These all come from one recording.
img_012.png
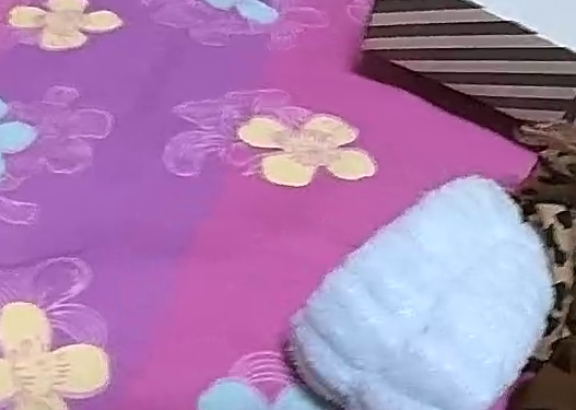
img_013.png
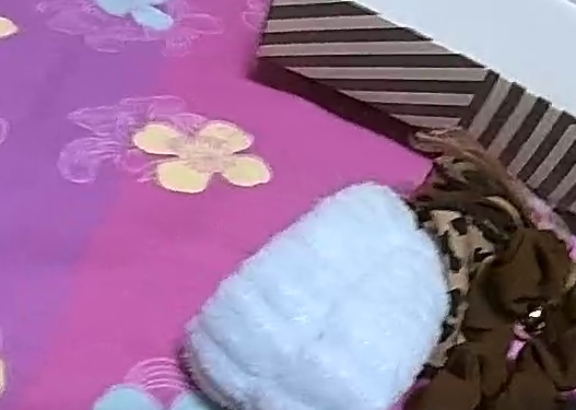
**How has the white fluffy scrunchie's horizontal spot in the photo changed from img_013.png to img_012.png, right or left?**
right

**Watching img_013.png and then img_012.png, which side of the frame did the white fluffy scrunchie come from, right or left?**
left

